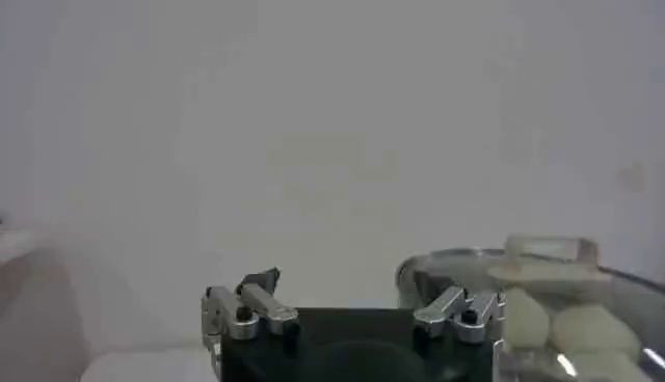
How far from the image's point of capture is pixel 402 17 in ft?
1.91

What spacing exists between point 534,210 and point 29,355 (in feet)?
3.18

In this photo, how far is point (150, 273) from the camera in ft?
1.95

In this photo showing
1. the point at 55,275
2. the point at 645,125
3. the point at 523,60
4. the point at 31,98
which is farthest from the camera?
the point at 645,125

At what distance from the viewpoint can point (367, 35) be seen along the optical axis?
0.58m

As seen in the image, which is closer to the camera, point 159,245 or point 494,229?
point 159,245

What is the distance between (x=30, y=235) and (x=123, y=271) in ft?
0.49

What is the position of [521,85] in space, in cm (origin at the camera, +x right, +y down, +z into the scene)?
(35.9, -19.9, 64.0)

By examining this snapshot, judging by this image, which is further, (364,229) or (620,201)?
(620,201)

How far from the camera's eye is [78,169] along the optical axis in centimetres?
54.7

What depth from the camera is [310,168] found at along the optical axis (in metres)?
0.60

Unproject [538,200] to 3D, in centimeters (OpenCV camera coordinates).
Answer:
(42.2, 1.9, 69.0)

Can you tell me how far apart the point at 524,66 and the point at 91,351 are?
0.94m

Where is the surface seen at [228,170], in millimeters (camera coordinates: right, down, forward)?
(-174, -35, 584)

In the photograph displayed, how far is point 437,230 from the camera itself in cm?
66.6

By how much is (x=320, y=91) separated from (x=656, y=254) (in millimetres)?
828

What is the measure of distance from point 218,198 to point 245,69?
0.727 ft

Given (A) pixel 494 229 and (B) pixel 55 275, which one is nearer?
(B) pixel 55 275

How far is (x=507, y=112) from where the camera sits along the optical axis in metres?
0.65

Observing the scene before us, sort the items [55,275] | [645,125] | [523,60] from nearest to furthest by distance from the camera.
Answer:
[55,275] < [523,60] < [645,125]

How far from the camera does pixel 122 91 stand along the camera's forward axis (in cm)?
53.7

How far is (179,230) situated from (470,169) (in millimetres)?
542

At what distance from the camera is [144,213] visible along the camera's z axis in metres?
0.57
